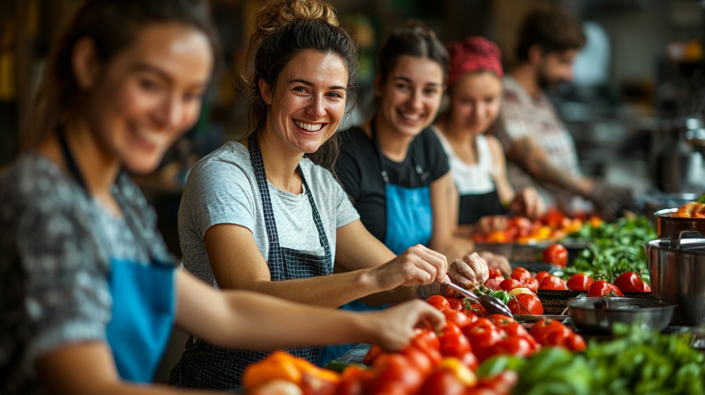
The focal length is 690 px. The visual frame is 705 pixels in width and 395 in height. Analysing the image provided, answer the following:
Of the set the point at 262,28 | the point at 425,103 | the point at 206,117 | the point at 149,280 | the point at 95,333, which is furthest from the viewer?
the point at 206,117

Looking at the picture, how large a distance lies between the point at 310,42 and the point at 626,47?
437 inches

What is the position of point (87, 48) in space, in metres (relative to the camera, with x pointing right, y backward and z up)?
(-0.54, -1.40, 0.30)

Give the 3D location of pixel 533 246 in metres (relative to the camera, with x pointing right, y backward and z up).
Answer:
(0.93, -3.54, -0.25)

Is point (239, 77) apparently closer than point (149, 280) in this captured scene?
No

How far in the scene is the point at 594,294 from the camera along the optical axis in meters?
2.33

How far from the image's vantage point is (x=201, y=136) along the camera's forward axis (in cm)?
813

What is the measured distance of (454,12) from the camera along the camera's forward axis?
9.96 meters

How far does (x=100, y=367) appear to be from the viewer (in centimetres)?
127

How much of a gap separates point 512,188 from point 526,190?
862 millimetres

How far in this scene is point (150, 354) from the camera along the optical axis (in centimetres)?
154

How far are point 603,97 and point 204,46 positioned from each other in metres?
11.9

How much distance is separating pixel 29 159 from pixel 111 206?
0.20m

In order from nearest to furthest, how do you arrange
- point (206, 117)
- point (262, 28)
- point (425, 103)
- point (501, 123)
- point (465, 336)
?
point (465, 336) → point (262, 28) → point (425, 103) → point (501, 123) → point (206, 117)

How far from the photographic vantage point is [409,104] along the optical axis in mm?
3289

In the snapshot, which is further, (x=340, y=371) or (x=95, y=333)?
(x=340, y=371)

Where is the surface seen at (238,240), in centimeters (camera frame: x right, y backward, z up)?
(-35, -211, -13)

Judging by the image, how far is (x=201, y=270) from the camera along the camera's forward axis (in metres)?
2.35

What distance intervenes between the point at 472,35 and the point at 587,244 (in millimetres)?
6973

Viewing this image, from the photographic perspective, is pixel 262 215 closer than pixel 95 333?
No

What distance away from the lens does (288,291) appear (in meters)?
2.04

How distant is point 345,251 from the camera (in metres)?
2.79

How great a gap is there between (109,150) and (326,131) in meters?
1.17
